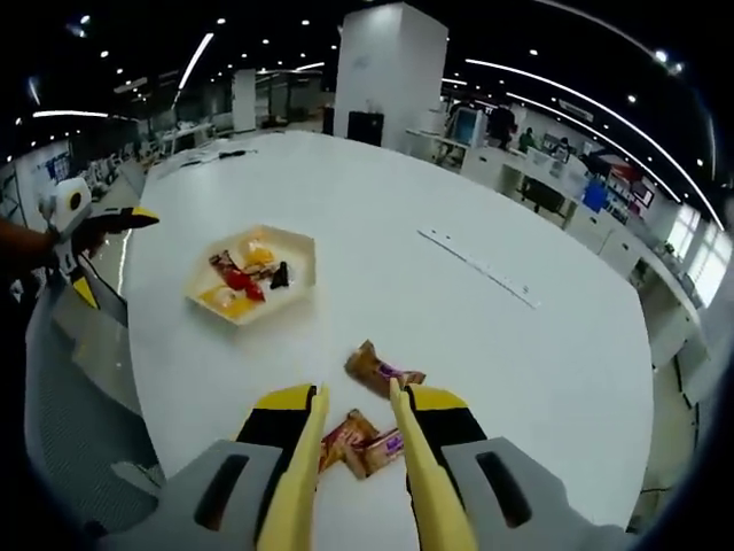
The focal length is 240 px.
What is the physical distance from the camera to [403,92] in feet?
7.083

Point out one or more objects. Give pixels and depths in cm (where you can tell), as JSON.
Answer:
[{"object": "cream hexagonal tray", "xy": [301, 243], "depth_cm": 40.0}, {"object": "thin strip", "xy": [476, 266], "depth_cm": 43.7}, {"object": "grey mesh chair", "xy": [75, 416]}]

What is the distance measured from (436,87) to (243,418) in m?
3.725

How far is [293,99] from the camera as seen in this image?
4.670 metres

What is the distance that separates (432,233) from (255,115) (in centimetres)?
629.5

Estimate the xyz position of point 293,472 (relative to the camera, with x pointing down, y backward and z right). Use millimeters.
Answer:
(51, -48, -18)

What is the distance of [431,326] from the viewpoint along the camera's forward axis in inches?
12.67

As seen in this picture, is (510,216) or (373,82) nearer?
(510,216)

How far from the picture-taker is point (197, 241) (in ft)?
1.388

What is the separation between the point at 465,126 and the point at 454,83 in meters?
4.665

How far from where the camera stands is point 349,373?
0.260 meters

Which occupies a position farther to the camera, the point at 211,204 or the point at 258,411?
the point at 211,204

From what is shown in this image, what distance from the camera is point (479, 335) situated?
0.314m

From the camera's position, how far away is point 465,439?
6.0 cm

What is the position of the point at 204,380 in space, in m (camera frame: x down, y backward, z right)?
(0.117, -0.224, -0.185)

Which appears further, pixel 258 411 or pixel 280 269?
pixel 280 269

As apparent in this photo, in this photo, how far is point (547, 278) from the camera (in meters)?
0.441

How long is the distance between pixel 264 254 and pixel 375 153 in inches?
37.22
